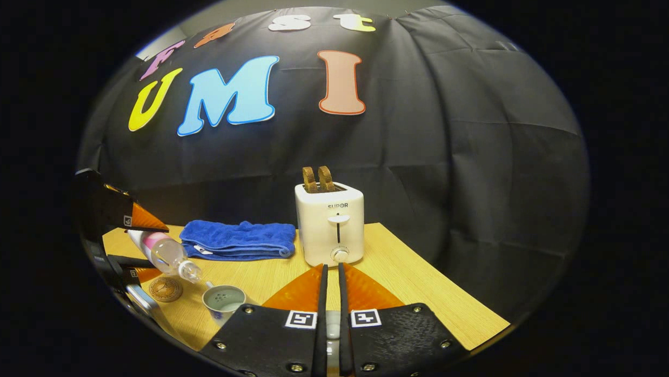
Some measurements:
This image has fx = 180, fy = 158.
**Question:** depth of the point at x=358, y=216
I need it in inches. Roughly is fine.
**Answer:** Somewhere near 12 in.

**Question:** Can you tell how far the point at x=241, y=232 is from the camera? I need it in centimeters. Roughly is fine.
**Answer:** 42 cm from the camera.

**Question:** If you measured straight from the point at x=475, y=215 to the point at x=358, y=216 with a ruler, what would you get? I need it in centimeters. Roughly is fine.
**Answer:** Roughly 34 cm.

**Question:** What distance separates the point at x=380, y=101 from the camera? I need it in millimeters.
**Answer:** Somewhere near 544 mm.

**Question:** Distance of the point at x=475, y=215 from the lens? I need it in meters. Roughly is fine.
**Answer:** Its depth is about 0.35 m.

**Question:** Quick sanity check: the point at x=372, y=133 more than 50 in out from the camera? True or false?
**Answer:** False

